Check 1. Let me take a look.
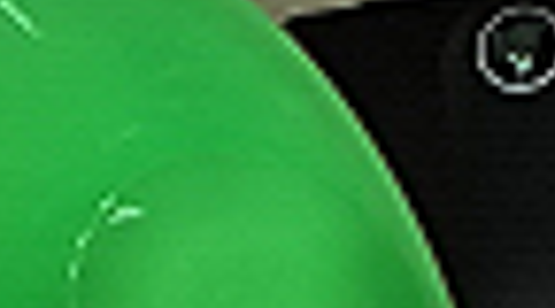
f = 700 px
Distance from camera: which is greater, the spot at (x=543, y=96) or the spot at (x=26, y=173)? The spot at (x=543, y=96)
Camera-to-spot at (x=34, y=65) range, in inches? Approximately 7.0in
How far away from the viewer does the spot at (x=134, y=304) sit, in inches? Approximately 7.3in
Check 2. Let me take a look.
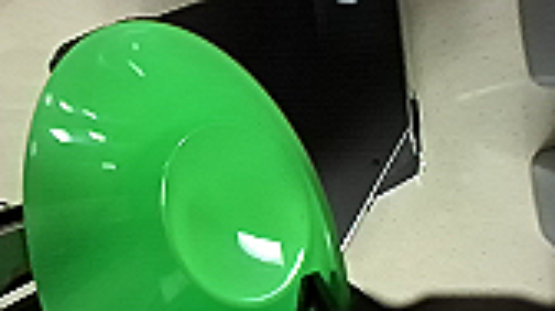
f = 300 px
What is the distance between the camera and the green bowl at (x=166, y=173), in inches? Approximately 7.5in
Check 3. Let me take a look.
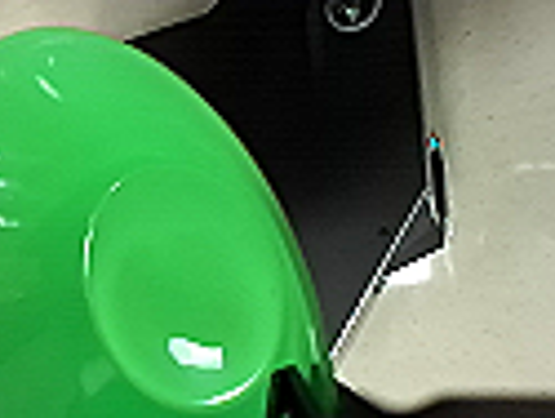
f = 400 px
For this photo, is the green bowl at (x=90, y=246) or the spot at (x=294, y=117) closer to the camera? The green bowl at (x=90, y=246)
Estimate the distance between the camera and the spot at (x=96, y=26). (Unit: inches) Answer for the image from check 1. Approximately 6.5in
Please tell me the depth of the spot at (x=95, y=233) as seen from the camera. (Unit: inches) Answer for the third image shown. Approximately 7.1in
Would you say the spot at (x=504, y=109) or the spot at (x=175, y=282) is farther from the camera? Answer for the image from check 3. The spot at (x=504, y=109)
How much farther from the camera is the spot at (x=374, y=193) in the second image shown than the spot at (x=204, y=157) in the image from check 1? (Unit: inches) 7.8in
